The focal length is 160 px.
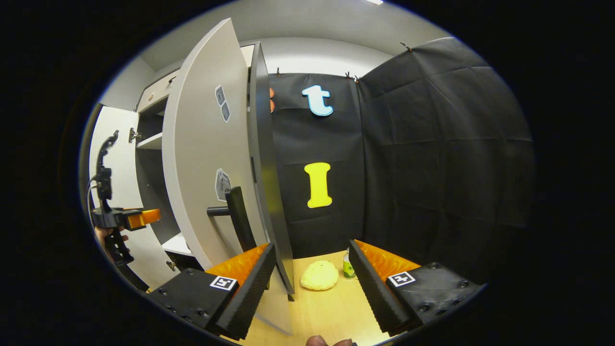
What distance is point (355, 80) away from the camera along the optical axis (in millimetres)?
1003

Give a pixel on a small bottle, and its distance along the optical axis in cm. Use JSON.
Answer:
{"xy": [348, 269], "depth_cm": 55.5}

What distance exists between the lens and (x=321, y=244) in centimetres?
107.3

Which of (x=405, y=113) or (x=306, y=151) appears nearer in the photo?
(x=405, y=113)

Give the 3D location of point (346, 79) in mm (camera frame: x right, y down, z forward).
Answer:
(309, -903, 1001)

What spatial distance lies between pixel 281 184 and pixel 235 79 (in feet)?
2.645

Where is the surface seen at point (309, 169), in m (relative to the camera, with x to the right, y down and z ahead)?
(0.008, -0.054, 1.003)

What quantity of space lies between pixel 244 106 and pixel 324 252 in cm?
120.0

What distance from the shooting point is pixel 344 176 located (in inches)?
41.46

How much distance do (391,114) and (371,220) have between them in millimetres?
847

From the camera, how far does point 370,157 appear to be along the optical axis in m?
1.005

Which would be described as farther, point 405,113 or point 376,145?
point 376,145

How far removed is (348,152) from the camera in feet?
3.419

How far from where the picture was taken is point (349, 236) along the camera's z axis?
111.2 cm

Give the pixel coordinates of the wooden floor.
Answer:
(326,307)

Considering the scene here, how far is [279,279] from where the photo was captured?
36.3cm

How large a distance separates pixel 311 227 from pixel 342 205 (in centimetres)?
28.4

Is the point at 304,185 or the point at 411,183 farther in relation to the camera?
the point at 304,185

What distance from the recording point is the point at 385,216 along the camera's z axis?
90.8 centimetres
